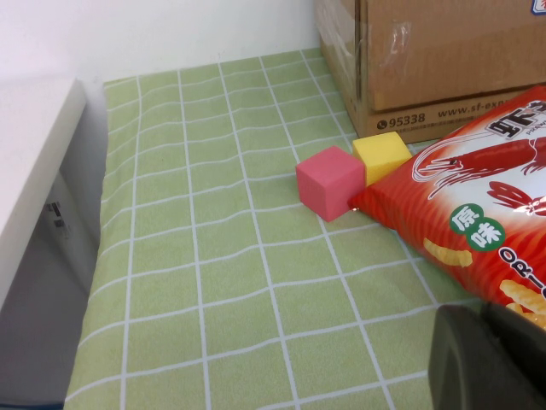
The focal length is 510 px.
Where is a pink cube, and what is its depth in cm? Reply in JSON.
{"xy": [328, 179], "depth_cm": 37.5}
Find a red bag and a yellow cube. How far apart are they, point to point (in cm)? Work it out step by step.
Red bag: at (478, 196), depth: about 30.1 cm
Yellow cube: at (381, 155), depth: about 38.8 cm
Gap in the image plane: about 5.0 cm
Depth gap = 38.8 - 30.1 = 8.7 cm
Total distance = sqrt(gap in the image plane^2 + depth gap^2) = sqrt(5.0^2 + 8.7^2) = 10.0 cm
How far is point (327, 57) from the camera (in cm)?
57.3
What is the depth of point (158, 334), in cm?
33.3
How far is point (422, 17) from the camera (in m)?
0.368
